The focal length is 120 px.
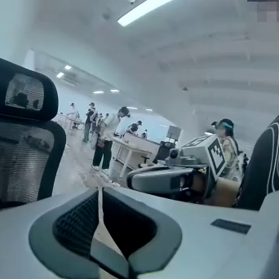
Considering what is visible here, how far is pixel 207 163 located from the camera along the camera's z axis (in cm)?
19.6

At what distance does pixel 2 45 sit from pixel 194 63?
397.8 cm

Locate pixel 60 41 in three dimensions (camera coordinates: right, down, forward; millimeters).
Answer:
(-1517, -2106, 1735)

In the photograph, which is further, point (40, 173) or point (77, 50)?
point (77, 50)

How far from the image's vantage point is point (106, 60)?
8.619 ft

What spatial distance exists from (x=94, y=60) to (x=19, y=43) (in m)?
1.700

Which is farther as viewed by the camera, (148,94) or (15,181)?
(148,94)

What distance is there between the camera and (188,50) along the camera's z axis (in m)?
2.571

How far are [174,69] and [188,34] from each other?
1.352m

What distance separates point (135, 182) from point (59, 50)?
299.9cm

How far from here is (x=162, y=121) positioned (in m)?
4.756

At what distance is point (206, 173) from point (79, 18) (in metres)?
3.382

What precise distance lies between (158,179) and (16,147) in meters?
0.386

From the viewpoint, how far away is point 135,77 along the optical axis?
11.062 ft

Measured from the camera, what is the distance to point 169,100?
4.416 m

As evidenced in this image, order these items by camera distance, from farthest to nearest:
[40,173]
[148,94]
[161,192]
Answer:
[148,94], [40,173], [161,192]

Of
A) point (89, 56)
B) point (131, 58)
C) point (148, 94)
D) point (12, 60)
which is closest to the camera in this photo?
point (12, 60)

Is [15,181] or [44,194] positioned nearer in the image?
[15,181]

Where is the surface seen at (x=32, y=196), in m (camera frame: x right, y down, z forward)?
(-0.344, 0.213, 0.296)

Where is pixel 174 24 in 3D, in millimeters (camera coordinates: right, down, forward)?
(884, -2193, 1956)

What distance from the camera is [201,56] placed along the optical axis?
2.619 meters

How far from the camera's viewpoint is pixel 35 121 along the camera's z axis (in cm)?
29.0

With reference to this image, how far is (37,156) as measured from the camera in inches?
12.39
